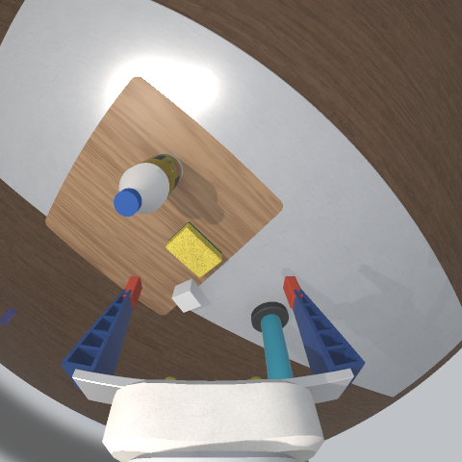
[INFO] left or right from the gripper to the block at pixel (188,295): left
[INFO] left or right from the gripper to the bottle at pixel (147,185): left
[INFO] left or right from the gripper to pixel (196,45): left
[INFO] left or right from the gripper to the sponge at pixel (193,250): left
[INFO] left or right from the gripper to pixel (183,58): left
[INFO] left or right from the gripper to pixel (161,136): left
